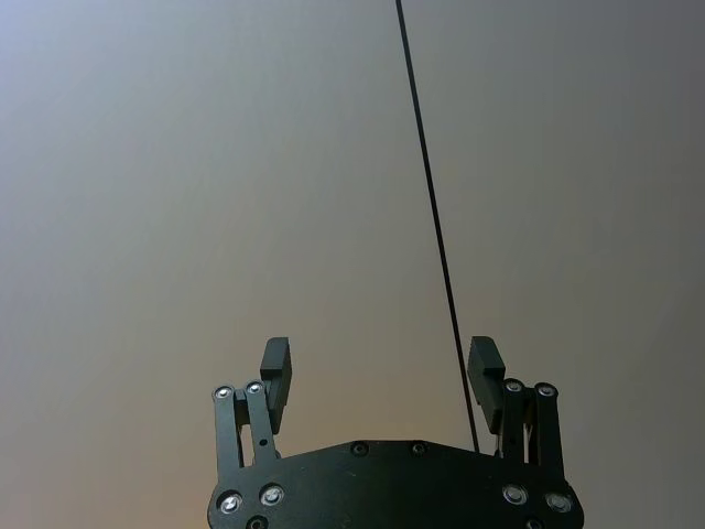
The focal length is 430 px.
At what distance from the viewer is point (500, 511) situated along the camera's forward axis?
10.2 cm

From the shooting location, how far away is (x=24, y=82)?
0.357 metres

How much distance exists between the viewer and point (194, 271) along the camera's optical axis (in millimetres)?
371

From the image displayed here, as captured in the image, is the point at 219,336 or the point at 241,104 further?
the point at 219,336

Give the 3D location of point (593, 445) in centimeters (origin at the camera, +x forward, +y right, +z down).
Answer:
(36.9, 20.5, 15.6)

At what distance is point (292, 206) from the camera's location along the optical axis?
1.176 ft

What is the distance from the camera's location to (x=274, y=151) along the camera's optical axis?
0.353 meters

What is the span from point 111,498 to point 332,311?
0.281 m

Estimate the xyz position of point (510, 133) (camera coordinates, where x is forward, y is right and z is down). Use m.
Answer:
(0.339, 0.123, -0.103)

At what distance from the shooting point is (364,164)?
35.0cm

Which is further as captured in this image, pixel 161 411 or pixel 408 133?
pixel 161 411

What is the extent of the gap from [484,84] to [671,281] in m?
0.218

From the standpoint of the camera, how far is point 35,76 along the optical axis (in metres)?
0.356

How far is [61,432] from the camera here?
0.399 meters

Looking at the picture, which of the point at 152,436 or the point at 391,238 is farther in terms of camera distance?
the point at 152,436

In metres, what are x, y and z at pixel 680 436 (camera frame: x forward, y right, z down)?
(0.362, 0.275, 0.146)

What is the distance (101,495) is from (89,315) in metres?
0.175

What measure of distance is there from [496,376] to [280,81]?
0.941ft

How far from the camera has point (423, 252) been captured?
357mm

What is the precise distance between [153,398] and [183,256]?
135 mm

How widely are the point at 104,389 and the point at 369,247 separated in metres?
0.274
